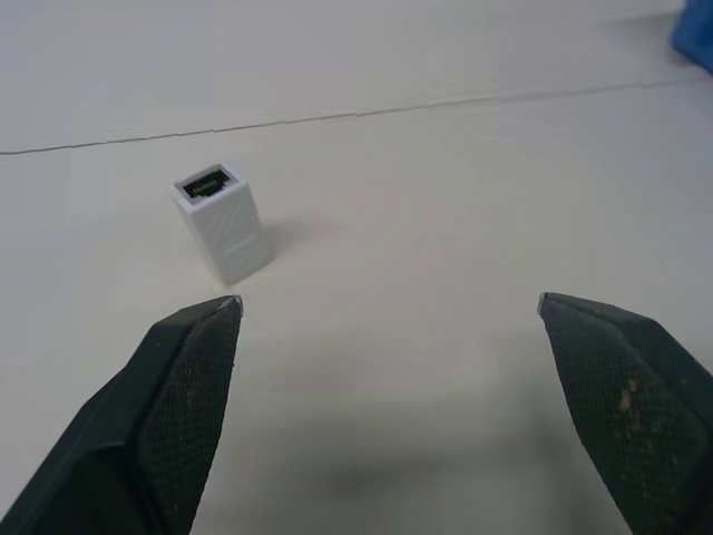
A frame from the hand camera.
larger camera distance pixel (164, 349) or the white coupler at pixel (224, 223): white coupler at pixel (224, 223)
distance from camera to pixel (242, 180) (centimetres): 14.1
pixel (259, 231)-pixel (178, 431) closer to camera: pixel (178, 431)
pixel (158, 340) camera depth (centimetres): 7.2
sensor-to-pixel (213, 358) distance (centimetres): 8.3
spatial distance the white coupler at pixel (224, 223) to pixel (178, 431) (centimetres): 8.8
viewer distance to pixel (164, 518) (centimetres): 6.1
